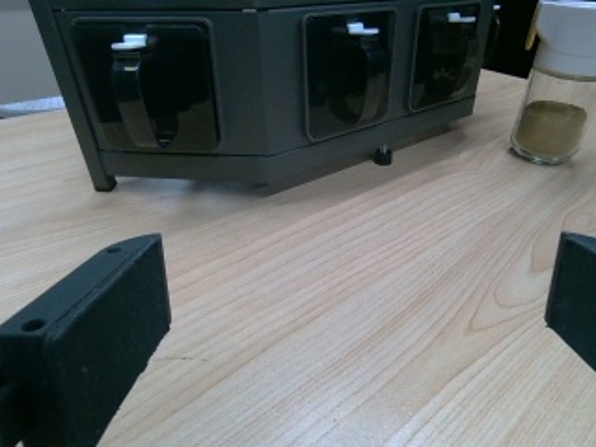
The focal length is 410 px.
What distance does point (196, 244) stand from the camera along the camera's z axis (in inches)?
10.39

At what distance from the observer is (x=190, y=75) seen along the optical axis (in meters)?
0.250

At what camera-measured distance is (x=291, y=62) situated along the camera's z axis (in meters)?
0.258

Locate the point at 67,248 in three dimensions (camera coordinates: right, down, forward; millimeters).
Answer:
(-144, 16, 259)

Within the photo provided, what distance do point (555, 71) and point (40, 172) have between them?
0.438 meters

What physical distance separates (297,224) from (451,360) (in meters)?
0.138

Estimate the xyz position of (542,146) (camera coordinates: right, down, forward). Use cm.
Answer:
(22.2, -7.0, 35.7)

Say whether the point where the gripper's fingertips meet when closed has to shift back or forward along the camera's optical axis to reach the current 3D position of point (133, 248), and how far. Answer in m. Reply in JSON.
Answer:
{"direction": "back", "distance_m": 0.028}

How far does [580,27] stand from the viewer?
29.7 centimetres

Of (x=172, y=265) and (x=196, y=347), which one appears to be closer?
(x=196, y=347)

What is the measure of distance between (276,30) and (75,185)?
20.4cm

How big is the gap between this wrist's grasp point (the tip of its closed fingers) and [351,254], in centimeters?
14.7

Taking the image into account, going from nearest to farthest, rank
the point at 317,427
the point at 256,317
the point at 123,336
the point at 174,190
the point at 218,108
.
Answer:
the point at 123,336
the point at 317,427
the point at 256,317
the point at 218,108
the point at 174,190

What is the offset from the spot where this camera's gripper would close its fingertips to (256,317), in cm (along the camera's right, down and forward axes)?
(-3.6, 4.1, 9.9)

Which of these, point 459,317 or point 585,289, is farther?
point 459,317

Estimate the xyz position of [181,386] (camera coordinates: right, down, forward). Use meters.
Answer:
(-0.051, 0.071, 0.178)

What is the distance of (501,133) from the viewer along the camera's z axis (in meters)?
0.450

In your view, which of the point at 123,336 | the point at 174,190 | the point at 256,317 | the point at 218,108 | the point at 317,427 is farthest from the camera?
the point at 174,190

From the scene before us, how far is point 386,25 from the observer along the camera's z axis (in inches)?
11.28

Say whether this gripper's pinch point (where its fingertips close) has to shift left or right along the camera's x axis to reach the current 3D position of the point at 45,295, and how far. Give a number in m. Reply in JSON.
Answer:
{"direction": "left", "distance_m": 0.056}

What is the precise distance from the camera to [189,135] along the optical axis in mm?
274

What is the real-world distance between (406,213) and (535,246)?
3.50 inches

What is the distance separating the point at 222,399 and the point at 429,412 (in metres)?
0.088

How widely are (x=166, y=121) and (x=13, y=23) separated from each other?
1.331 m

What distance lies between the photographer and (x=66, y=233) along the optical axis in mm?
273

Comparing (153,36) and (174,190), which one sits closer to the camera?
(153,36)

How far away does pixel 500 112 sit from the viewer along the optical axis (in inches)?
20.35
